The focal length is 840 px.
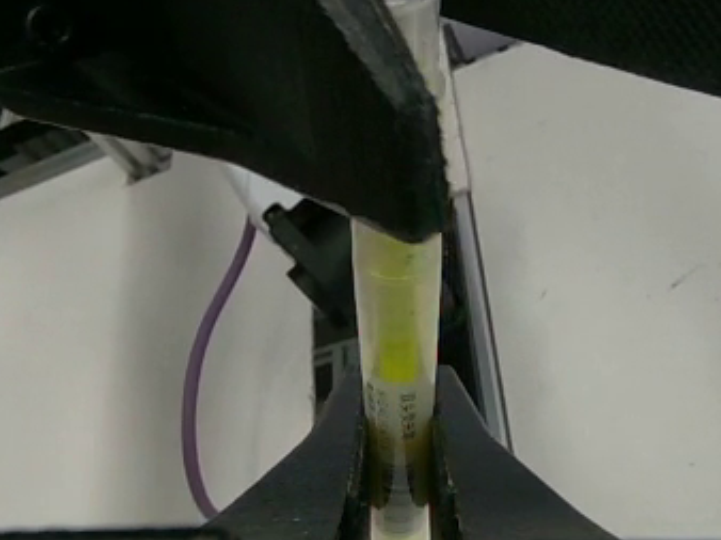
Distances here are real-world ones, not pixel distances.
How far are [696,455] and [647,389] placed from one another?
47 mm

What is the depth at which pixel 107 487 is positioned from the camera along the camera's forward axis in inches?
23.37

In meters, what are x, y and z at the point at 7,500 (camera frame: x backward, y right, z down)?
(-0.632, -0.259, 0.169)

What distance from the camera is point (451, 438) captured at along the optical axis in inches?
4.13

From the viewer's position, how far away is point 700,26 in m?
0.081

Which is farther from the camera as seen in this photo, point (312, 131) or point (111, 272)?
point (111, 272)

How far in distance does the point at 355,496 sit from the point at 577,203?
49.0 cm

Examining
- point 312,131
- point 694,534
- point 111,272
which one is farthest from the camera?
point 111,272

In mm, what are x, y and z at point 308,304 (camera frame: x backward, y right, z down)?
(-605, -37, 24)

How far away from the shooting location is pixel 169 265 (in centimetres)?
69.5

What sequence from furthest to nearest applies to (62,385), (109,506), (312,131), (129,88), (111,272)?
(111,272) > (62,385) > (109,506) > (129,88) > (312,131)

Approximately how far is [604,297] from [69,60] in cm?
43.8

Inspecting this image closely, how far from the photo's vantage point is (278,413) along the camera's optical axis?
56.3 cm

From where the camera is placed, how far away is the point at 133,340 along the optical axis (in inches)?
26.26

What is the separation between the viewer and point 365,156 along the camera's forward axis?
0.065 m

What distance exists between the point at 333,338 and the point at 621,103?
0.261 m

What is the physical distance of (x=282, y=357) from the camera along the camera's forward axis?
0.587 m

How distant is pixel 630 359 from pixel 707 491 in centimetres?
8.8

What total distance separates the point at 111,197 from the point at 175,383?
0.793 feet

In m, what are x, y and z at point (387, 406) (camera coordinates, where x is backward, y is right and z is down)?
(-0.109, 0.004, 0.018)

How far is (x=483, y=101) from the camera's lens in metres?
0.648

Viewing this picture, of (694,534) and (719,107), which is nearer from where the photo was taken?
(694,534)

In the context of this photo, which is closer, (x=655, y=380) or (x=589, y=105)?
(x=655, y=380)
